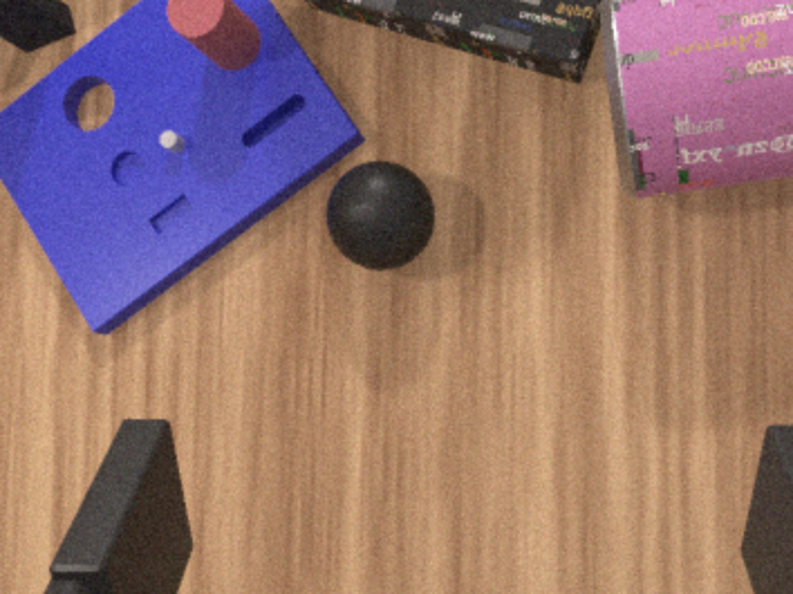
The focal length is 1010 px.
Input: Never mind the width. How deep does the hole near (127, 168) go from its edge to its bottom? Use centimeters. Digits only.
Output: 0.4
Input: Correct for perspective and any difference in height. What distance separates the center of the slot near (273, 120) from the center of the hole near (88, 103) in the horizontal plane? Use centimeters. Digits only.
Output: 8.6
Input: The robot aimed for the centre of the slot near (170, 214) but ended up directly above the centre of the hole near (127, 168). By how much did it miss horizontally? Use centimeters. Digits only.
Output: 2.9
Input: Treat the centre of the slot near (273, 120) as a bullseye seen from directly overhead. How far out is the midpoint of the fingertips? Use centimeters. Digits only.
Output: 19.5
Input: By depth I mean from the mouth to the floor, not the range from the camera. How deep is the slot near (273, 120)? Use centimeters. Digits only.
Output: 0.9
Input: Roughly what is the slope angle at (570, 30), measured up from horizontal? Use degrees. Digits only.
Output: 1
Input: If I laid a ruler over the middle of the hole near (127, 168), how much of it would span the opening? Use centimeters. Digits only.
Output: 1.6
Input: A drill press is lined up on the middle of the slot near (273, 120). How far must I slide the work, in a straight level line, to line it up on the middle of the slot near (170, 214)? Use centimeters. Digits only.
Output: 5.9
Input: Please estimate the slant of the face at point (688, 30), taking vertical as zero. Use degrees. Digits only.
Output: 81
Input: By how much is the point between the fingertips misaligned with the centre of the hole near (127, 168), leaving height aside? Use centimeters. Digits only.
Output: 23.6
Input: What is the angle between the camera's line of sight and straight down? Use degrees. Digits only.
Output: 18
